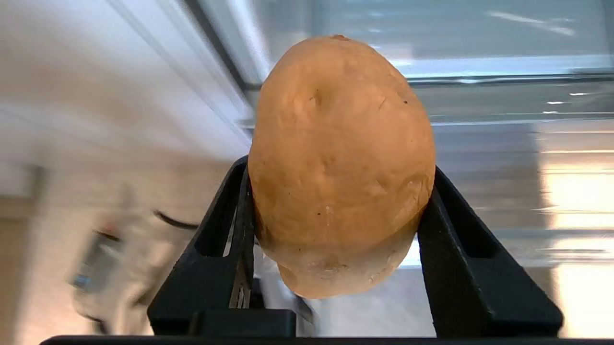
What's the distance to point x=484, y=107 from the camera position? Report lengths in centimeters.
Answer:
Looks like 46.0 cm.
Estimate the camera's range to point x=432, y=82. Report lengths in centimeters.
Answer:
Approximately 47.4 cm.
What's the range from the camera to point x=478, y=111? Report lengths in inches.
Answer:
Looks like 18.1 in.
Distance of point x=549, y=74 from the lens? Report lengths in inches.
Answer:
I'd estimate 18.2 in.
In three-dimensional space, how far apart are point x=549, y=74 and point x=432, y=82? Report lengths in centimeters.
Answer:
Around 17.4 cm.
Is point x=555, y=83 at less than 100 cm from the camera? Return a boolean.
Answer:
true
